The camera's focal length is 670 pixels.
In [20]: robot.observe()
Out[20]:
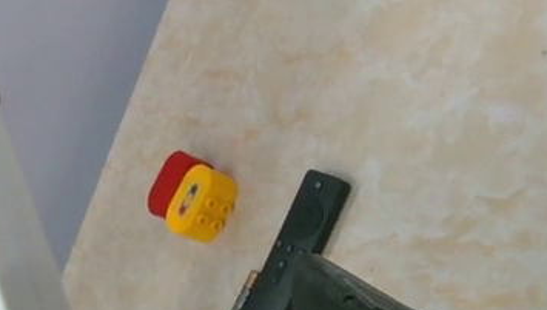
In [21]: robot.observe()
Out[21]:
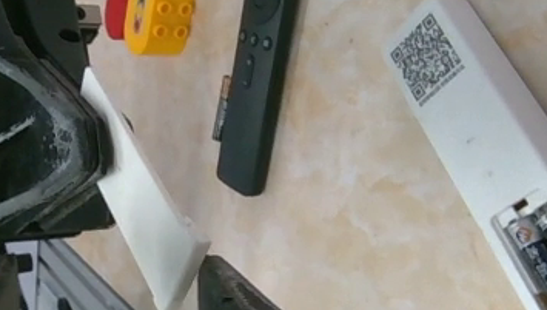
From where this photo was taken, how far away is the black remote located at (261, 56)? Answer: 38.7 centimetres.
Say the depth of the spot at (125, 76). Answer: 55.4 centimetres.
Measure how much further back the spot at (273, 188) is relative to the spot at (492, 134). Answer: 13.7 centimetres.
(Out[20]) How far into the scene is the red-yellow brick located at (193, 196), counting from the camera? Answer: 56.0 centimetres.
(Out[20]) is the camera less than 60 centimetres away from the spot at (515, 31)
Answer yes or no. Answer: Yes.
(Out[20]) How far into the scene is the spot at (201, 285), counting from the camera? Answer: 56.3 centimetres.
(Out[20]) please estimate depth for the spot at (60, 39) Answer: 75.3 centimetres.
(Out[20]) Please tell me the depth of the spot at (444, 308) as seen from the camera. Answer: 41.4 centimetres.
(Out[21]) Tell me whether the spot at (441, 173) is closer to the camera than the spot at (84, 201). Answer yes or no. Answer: No.
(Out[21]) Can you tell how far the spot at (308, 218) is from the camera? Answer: 37.8 centimetres.
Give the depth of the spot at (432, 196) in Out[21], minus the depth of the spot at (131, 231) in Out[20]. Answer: -34.6 centimetres.
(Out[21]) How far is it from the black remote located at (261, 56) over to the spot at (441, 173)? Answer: 12.7 centimetres.
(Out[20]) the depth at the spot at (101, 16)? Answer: 78.2 centimetres.
